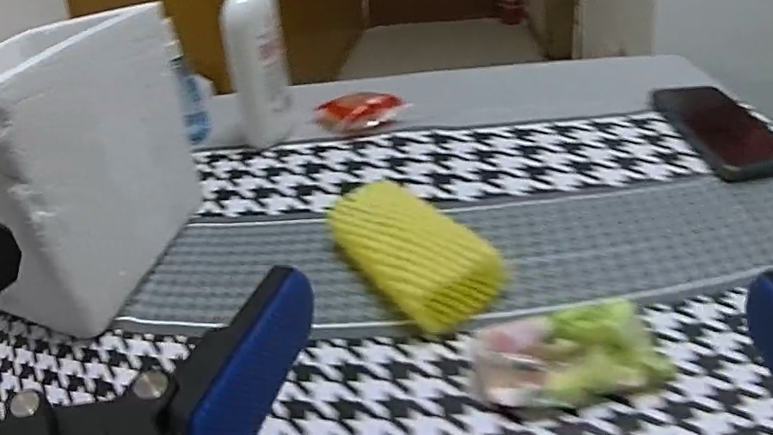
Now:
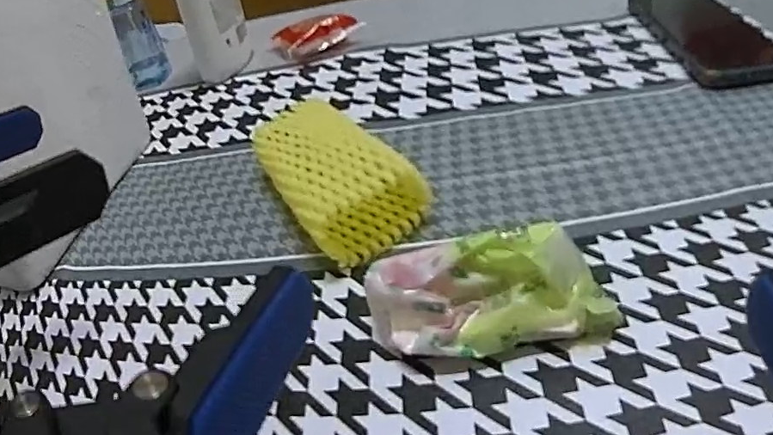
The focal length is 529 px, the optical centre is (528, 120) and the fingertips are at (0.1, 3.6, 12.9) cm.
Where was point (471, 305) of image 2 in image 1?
[557, 365]
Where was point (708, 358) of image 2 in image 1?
[742, 402]
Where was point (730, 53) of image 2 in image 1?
[744, 149]
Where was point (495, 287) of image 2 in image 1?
[577, 350]
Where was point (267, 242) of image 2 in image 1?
[350, 310]
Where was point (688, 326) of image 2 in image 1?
[725, 379]
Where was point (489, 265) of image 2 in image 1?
[576, 333]
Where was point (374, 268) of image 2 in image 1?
[474, 336]
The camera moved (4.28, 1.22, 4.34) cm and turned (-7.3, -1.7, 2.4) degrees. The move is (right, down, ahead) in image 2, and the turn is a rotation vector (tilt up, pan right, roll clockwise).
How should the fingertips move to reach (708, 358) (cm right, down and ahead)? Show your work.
Match in image 1: (742, 402)
Lens distortion: too large to triangulate
Estimated depth ≈ 16.6 cm
Right of the camera ≈ 6.4 cm
Down from the camera ≈ 8.4 cm
Offset = (right, down, depth) - fingertips = (6.4, 8.4, 16.6) - (0.1, 3.6, 12.9) = (6.3, 4.8, 3.7) cm
If I closed now, would that point be between the fingertips? no
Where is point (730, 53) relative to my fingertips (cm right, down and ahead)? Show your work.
Match in image 1: (744, 149)
Lens distortion: too large to triangulate
Estimated depth ≈ 34.1 cm
Right of the camera ≈ 13.8 cm
Down from the camera ≈ -4.6 cm
Offset = (right, down, depth) - fingertips = (13.8, -4.6, 34.1) - (0.1, 3.6, 12.9) = (13.7, -8.2, 21.2) cm
If I closed now, would that point be between the fingertips? no
